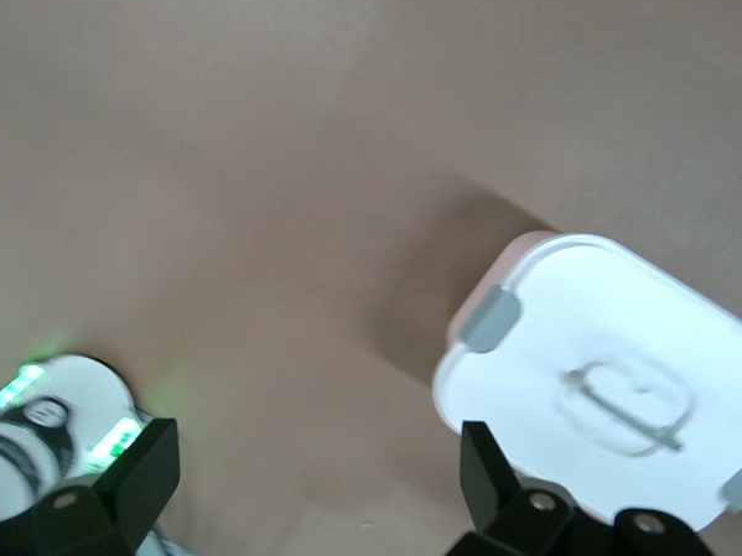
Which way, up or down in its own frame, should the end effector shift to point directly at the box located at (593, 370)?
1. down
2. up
1

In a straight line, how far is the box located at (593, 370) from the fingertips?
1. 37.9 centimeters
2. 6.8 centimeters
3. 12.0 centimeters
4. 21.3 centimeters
1

